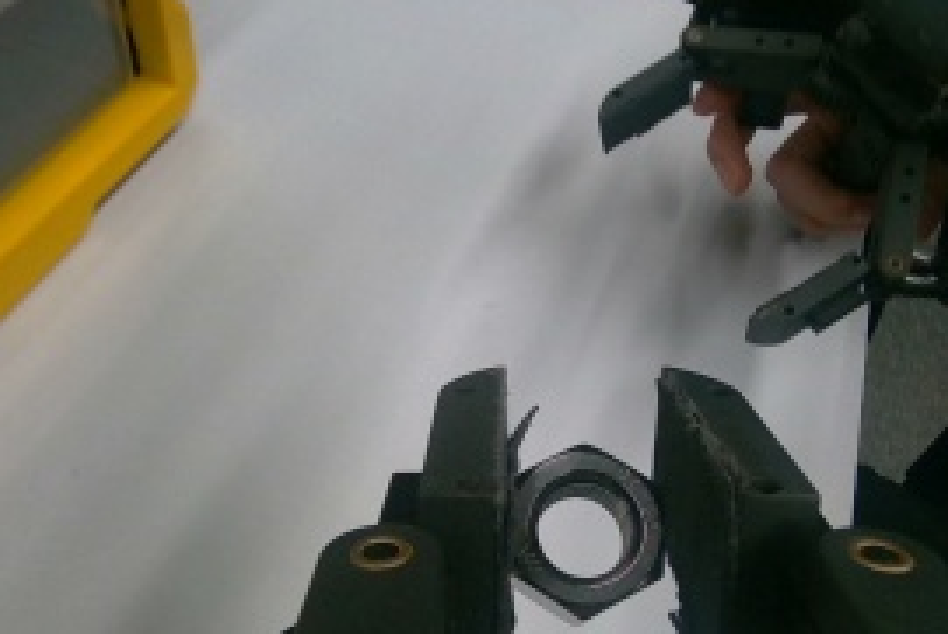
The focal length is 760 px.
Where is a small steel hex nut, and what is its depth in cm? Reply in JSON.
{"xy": [582, 474], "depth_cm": 9.1}
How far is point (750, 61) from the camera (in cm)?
26.8
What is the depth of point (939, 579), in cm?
6.7
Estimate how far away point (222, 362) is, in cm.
26.6
